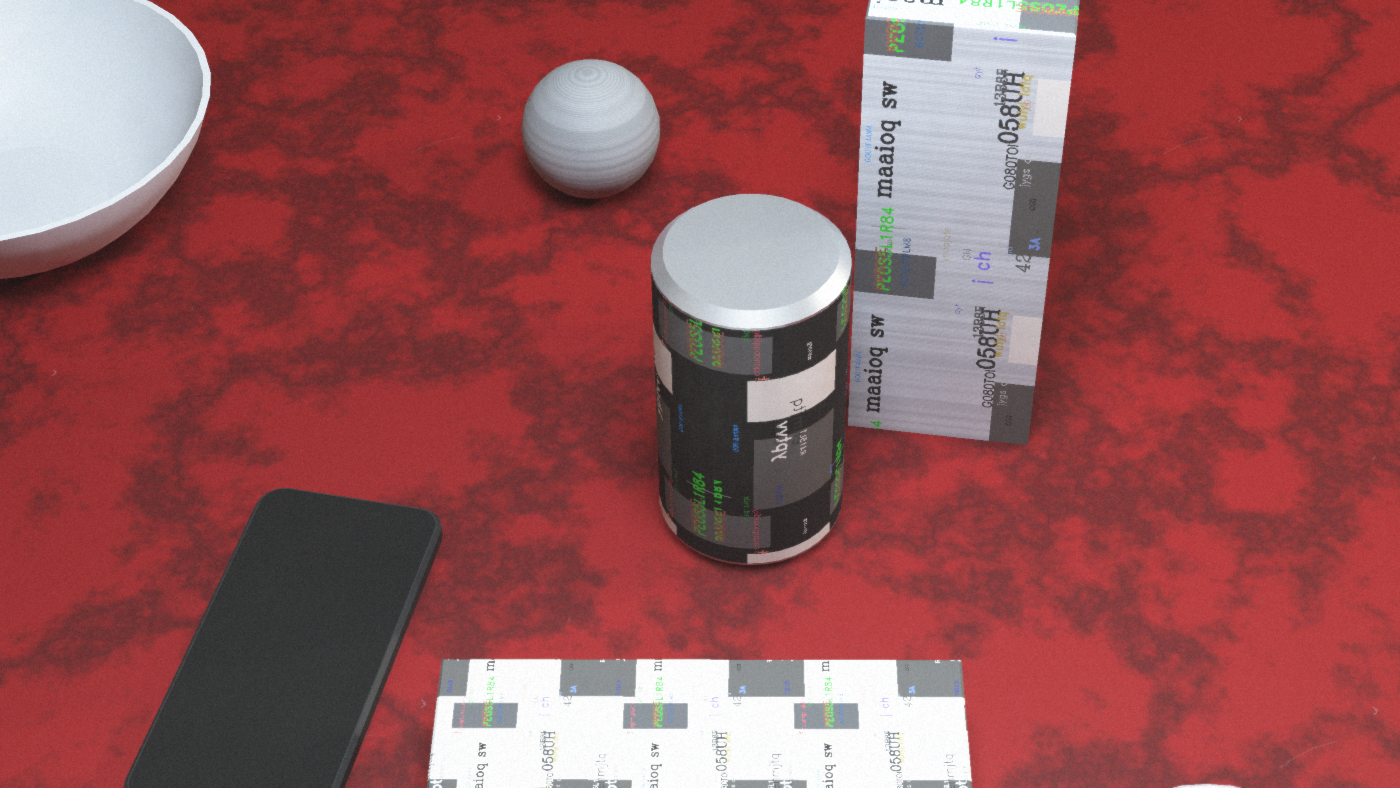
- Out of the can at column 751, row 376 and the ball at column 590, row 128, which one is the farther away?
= ball
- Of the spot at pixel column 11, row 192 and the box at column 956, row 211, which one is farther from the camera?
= spot at pixel column 11, row 192
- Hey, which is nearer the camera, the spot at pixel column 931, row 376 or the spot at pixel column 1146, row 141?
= spot at pixel column 931, row 376
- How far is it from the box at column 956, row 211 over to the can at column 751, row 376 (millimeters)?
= 98
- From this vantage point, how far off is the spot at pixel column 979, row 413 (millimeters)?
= 874
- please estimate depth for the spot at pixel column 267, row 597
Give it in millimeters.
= 823
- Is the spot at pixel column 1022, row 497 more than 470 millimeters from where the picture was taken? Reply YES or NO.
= YES
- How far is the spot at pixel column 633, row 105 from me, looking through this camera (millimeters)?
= 954
